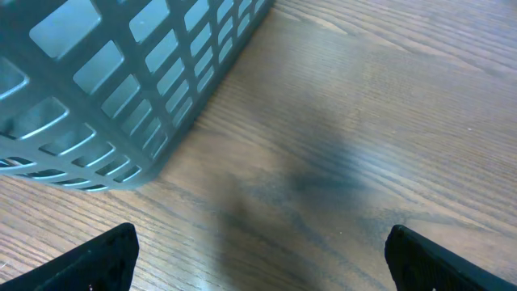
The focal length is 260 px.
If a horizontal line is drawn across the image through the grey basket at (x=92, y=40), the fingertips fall below it.
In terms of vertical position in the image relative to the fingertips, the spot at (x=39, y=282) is further down.
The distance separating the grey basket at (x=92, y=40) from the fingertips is 99 mm.
